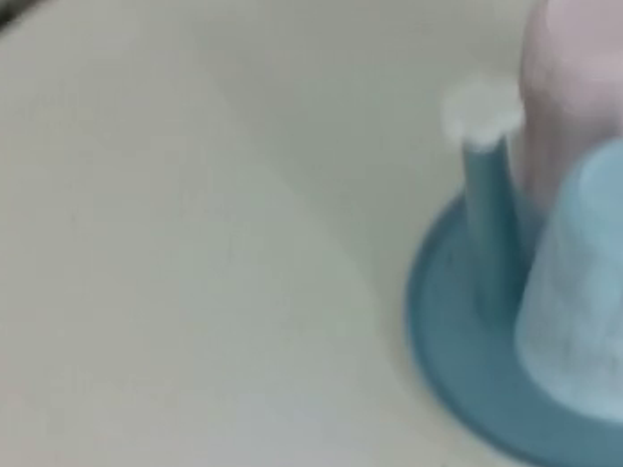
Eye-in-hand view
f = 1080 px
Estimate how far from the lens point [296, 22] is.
64.8 centimetres

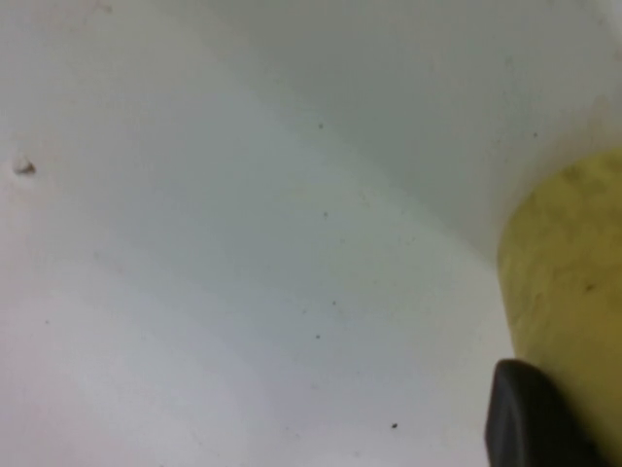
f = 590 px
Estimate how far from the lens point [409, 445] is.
20.5 centimetres

